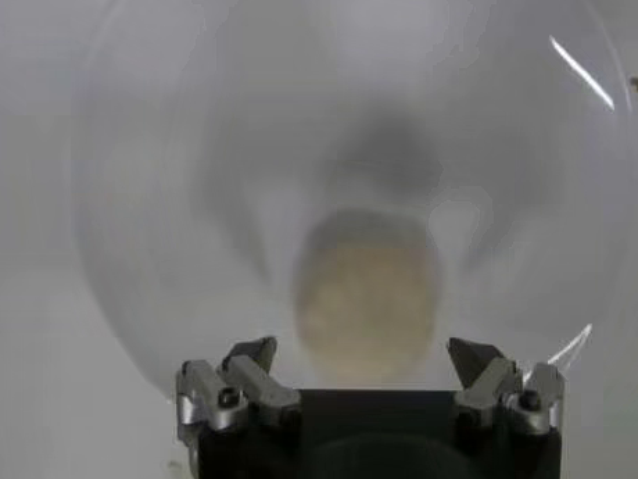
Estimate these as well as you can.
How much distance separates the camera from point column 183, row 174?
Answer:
26 centimeters
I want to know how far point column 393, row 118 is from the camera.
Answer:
26 centimeters
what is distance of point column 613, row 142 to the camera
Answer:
27 centimeters
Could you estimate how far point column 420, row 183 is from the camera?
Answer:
27 centimeters
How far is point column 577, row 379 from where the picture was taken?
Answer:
28 centimeters
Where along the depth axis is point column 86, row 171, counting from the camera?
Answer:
26 centimeters
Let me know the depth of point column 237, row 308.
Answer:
27 centimeters
